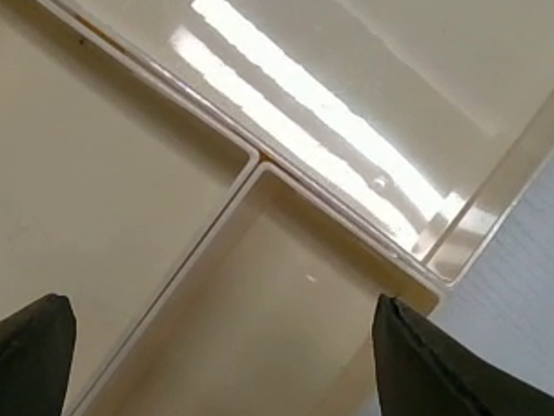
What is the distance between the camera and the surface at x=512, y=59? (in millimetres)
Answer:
Around 295 millimetres.
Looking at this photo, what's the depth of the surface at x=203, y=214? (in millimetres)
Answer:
298 millimetres, roughly.
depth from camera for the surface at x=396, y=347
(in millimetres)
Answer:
It's about 131 millimetres away.
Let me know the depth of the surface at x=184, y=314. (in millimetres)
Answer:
Roughly 297 millimetres from the viewpoint.
